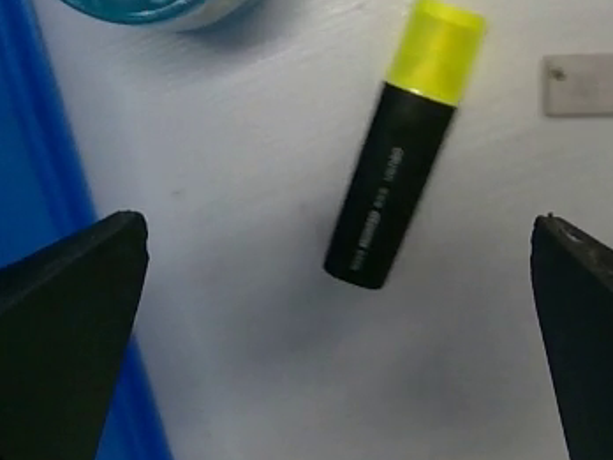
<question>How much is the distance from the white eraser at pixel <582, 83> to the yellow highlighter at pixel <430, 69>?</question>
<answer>approx. 53 mm</answer>
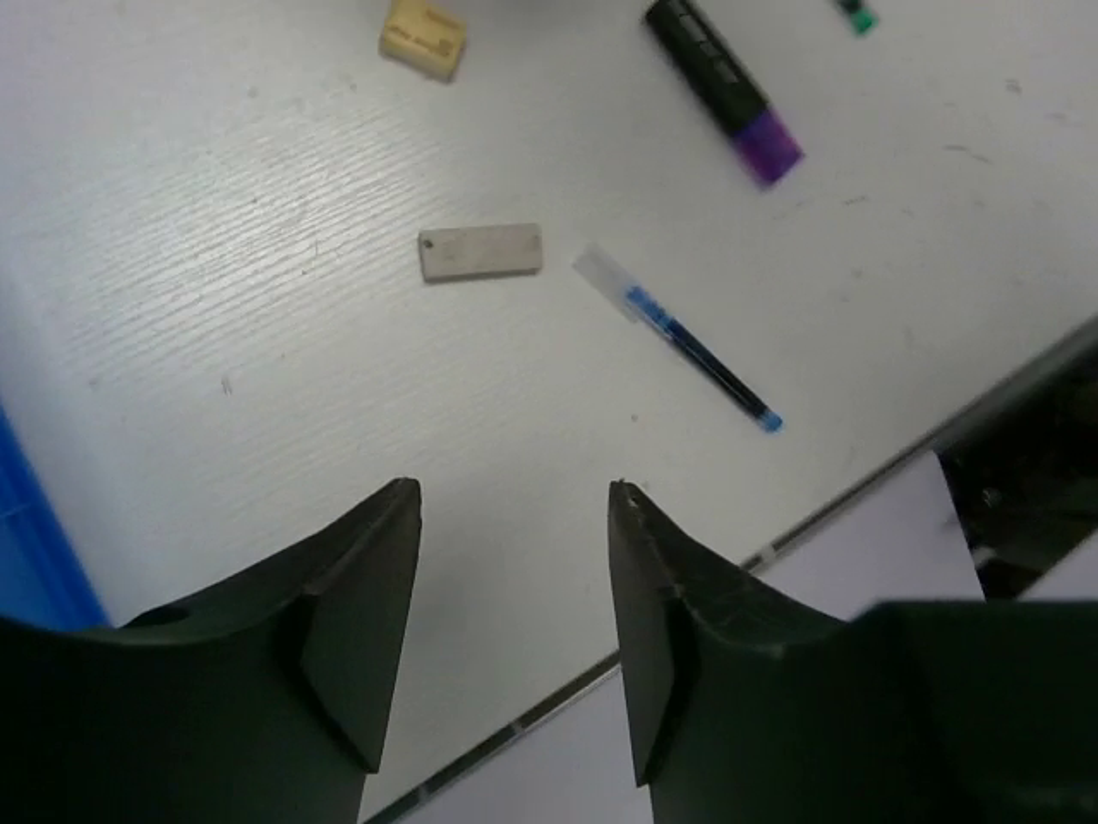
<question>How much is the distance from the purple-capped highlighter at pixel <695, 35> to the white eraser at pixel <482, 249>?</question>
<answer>approx. 150 mm</answer>
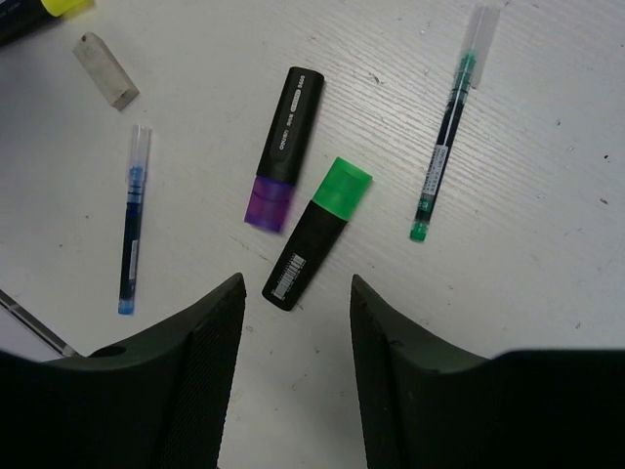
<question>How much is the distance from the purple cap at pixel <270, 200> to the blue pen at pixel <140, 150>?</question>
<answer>approx. 115 mm</answer>
